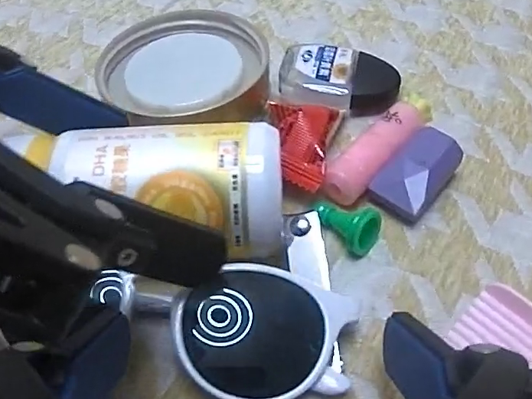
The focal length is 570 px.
1. If we cropped this photo down to only its right half, would the pink tube still be in it?
A: yes
B: no
A
2. Which direction, right or left, would a camera pan that heads toward the purple block near (419, 172)?
A: left
B: right
B
3. Pushing the green peg rightward: does that bring it nearer the image centre?
A: no
B: yes
A
4. Suppose I mirror this picture across its vertical axis. Would the green peg then appear on the left or right?
A: left
B: right
A
5. Suppose the image is cut down the middle and the two halves trade places. Would the pink tube then sit in the right-hand half?
A: no
B: yes
A
